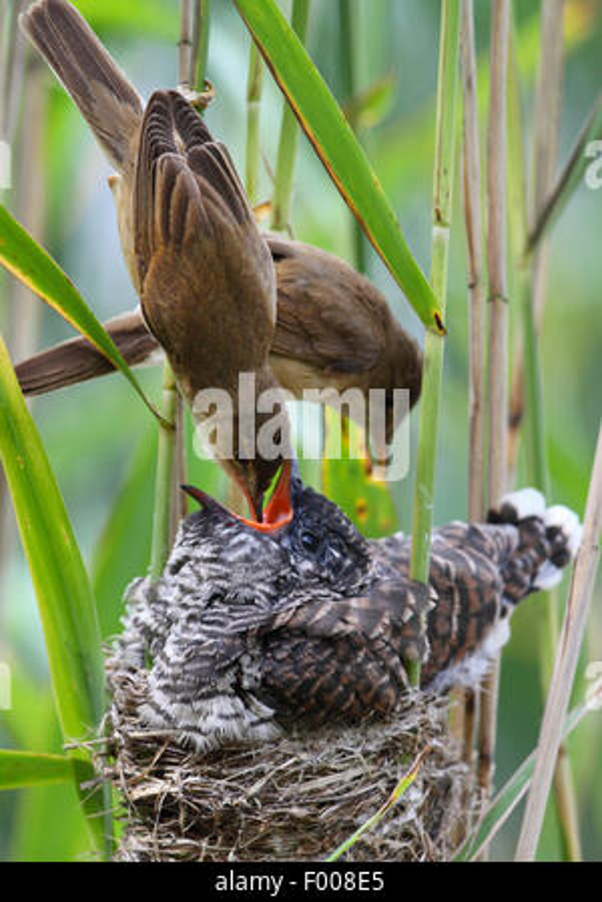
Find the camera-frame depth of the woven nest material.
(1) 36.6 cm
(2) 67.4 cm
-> 1
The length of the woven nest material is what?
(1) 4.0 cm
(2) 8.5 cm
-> 2
